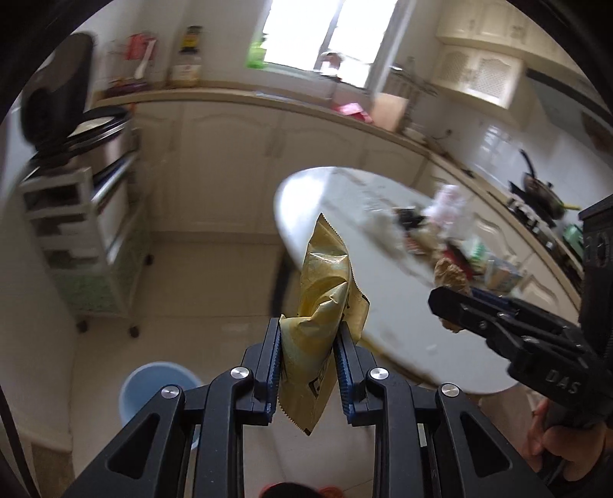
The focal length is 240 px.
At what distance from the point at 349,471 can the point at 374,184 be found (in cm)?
92.1

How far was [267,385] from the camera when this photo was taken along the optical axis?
0.079 meters

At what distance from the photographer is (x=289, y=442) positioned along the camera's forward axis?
658mm

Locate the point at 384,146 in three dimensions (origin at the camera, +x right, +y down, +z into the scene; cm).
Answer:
(37.3, -59.8, 106.2)

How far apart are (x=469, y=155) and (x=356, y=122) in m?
1.049

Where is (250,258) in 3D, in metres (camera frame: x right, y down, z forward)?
(-0.294, -0.045, 1.198)

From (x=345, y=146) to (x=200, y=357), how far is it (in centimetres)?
107.2

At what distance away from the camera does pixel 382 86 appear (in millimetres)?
1241

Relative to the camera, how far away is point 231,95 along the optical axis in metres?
0.707

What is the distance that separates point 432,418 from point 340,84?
1.647 m

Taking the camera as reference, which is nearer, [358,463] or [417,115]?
[358,463]

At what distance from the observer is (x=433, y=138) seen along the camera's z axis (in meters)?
1.543

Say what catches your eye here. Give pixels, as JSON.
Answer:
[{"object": "wheeled rack", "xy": [84, 238]}, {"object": "round white marble table", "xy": [326, 207]}, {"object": "light blue bin", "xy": [155, 387]}, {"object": "crumpled yellow snack bag", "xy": [324, 303]}]

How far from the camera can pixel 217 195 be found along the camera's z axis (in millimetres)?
990

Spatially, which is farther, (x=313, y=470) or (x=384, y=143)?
(x=384, y=143)

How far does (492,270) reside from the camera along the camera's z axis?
36.7 centimetres

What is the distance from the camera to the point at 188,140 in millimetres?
769

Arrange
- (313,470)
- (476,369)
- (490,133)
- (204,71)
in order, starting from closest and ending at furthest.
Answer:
(476,369) < (313,470) < (204,71) < (490,133)
